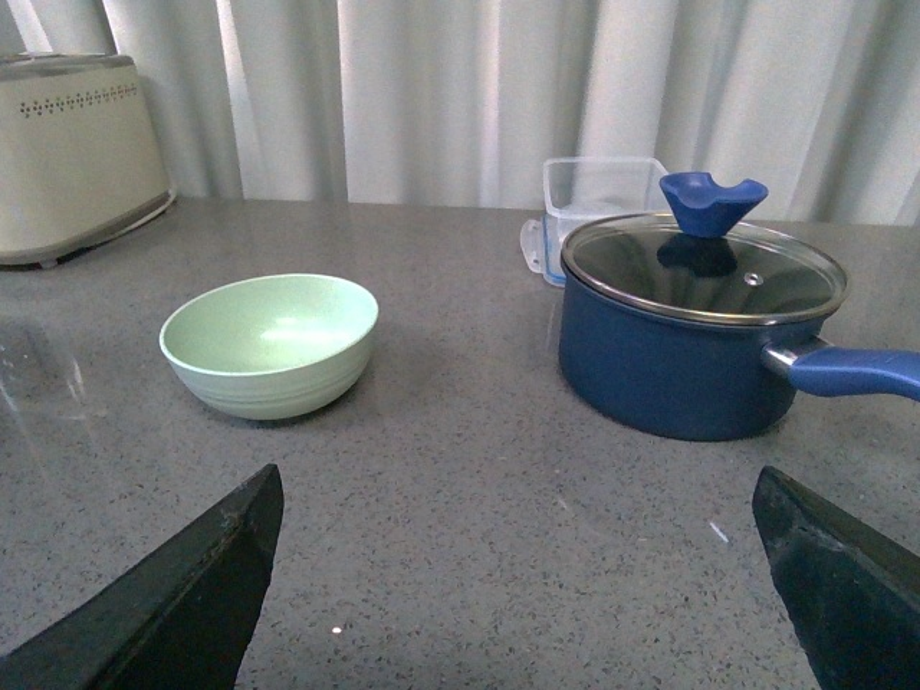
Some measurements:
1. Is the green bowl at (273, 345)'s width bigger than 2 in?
yes
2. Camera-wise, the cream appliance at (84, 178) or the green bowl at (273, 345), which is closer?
the green bowl
